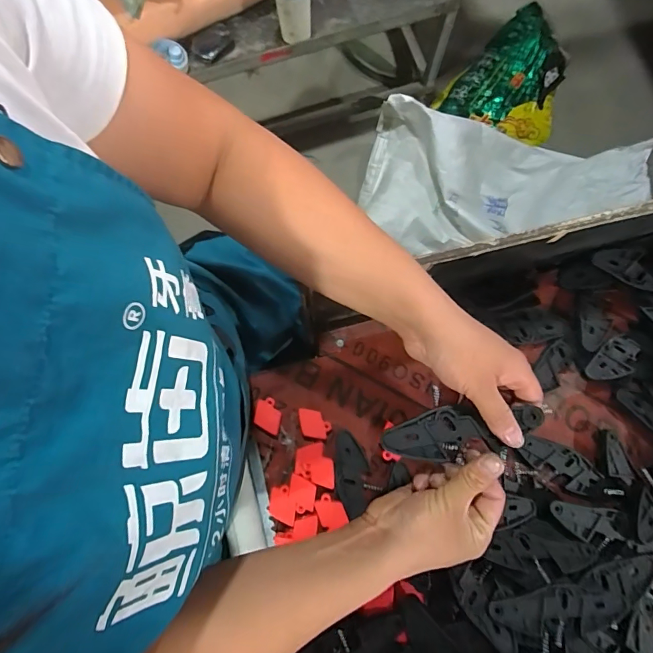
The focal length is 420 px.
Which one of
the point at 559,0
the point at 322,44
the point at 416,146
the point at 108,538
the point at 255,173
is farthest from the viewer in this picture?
the point at 559,0

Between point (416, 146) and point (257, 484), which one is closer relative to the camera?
point (257, 484)

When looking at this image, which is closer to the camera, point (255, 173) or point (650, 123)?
point (255, 173)

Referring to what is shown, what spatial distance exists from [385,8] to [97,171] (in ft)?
3.65

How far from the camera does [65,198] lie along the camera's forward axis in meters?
0.18

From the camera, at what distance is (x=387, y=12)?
103.1 centimetres

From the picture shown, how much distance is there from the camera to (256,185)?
31.4cm

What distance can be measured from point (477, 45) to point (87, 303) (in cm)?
155.3

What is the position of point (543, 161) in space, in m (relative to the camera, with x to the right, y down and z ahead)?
(0.652, -0.497, 1.273)

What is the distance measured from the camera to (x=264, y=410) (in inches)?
19.31

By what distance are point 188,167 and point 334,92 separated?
4.565 ft

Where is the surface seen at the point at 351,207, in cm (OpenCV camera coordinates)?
(2.0, -9.2, 32.8)

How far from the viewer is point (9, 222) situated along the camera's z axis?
0.16m

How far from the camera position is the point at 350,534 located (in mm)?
332

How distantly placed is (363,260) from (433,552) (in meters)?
0.22

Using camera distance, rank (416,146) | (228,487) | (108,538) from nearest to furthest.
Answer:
(108,538)
(228,487)
(416,146)

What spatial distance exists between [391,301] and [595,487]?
355 millimetres

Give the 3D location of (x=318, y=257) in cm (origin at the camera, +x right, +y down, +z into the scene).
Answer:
(-0.6, -5.2, 32.0)

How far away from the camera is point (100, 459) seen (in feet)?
0.65

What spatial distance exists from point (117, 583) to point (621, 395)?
1.736ft

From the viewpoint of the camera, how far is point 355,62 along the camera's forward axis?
1395 mm

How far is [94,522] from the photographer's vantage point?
0.18 metres

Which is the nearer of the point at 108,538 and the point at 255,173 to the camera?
the point at 108,538
